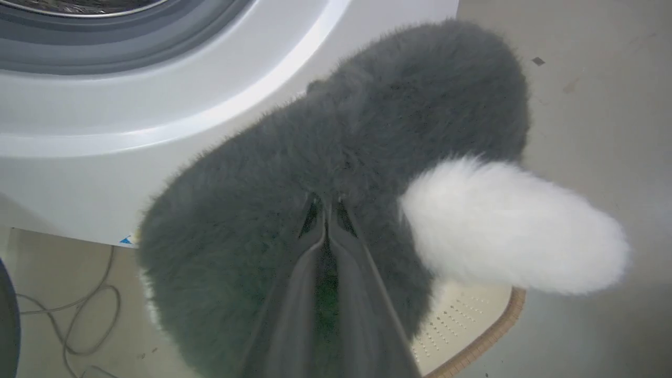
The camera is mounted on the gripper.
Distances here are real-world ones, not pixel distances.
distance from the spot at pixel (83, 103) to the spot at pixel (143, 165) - 9.5 centimeters
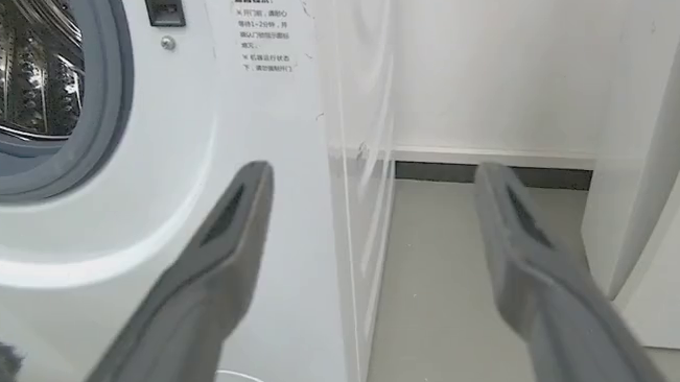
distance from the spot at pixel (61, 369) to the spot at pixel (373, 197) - 38.3 centimeters
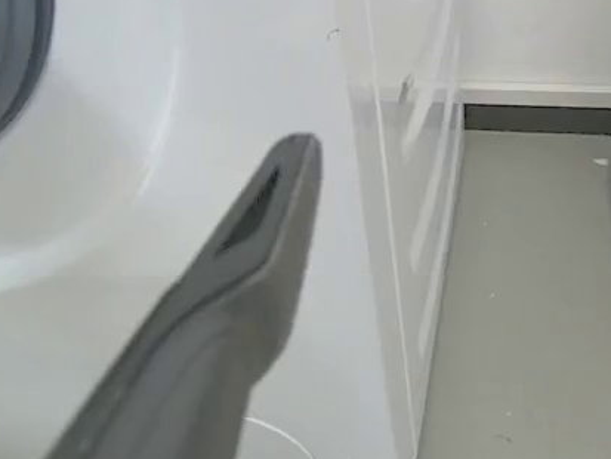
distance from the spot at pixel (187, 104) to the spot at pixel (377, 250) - 13.1 centimeters
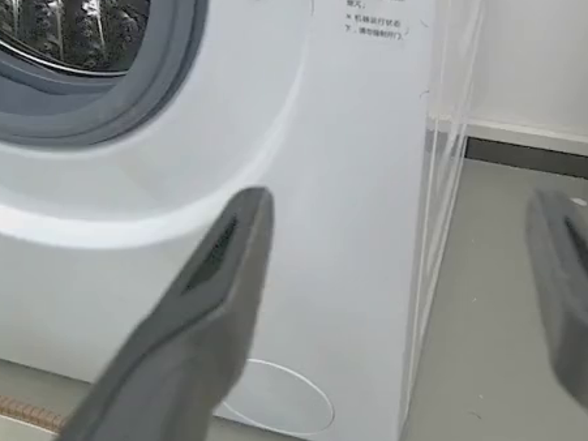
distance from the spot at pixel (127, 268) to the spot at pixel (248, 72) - 21.2 centimeters
